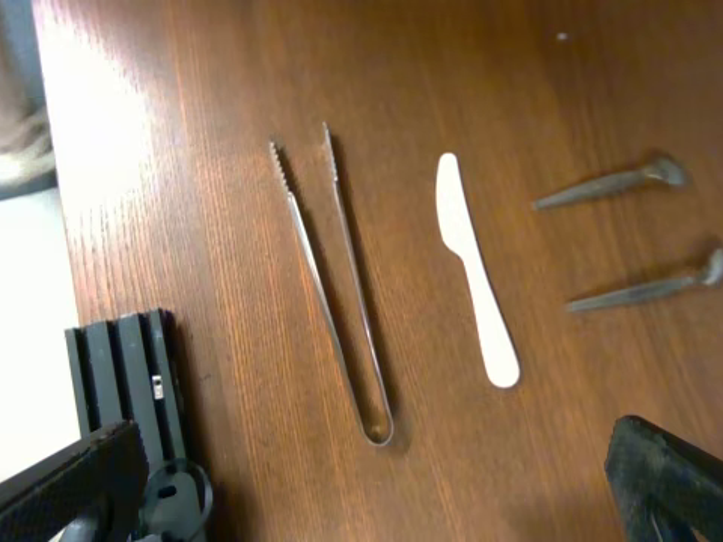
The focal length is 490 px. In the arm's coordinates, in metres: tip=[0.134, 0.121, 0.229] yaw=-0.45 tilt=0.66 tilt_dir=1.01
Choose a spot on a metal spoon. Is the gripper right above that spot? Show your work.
Metal spoon: pixel (708, 277)
Where the gripper would land: (350, 392)
Gap right in the image ~ 0.267 m
Gap up in the image ~ 0.084 m
Image right, in the arm's axes = (cos(yaw), sin(yaw)) = (cos(-0.45), sin(-0.45)) = (0.900, -0.435)
Image up, in the arm's axes = (-sin(yaw), cos(yaw)) = (0.435, 0.900)
Move = gap right * image right + gap up * image up = 0.267 * (0.900, -0.435) + 0.084 * (0.435, 0.900) = (0.277, -0.041) m
New position = tip + move = (0.134, 0.121) + (0.277, -0.041) = (0.411, 0.080) m
Length of the move = sqrt(0.277**2 + (-0.041)**2) = 0.280 m
Lined up (within 0.02 m)? 0.280 >= 0.02, so no
